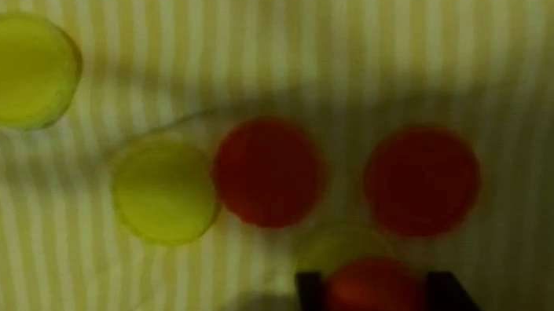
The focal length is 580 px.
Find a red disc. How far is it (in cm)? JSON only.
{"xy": [423, 170], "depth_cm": 16.3}
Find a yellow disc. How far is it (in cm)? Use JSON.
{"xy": [21, 58], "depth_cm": 16.0}
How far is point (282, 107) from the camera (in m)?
0.163
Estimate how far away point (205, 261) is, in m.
0.179
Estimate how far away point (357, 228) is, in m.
0.171
